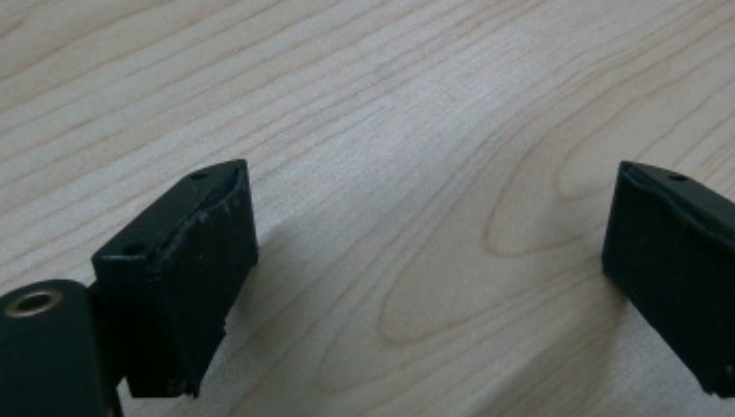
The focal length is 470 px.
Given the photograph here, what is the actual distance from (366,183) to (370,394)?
4.6 cm

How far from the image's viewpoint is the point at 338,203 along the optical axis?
10.7 centimetres

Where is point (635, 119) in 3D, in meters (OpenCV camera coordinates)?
(0.067, -0.022, 0.112)

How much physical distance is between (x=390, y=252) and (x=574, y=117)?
2.29 inches

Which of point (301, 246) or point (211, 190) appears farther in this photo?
point (301, 246)

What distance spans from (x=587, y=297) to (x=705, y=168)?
0.04m

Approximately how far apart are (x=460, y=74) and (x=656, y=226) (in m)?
0.07

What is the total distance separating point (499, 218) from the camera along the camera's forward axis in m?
0.10

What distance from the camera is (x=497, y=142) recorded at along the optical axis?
0.11 metres

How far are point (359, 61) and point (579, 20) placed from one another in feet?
0.20

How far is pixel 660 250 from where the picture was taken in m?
0.07

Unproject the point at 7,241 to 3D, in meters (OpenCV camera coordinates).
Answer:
(-0.079, 0.007, 0.108)

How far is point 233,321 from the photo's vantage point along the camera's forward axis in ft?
0.32

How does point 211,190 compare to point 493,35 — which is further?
point 493,35

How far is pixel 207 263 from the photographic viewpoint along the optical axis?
74 mm

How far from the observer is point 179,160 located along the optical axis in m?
0.11

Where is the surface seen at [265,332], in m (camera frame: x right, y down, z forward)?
(-0.021, 0.025, 0.097)

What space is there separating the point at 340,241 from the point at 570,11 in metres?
0.09

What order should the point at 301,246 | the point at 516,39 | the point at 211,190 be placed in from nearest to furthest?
the point at 211,190
the point at 301,246
the point at 516,39

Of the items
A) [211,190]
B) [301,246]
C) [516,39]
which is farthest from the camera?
[516,39]

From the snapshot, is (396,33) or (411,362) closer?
(411,362)

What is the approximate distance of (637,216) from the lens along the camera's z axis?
76 millimetres

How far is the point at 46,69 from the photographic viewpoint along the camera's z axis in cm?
12.8
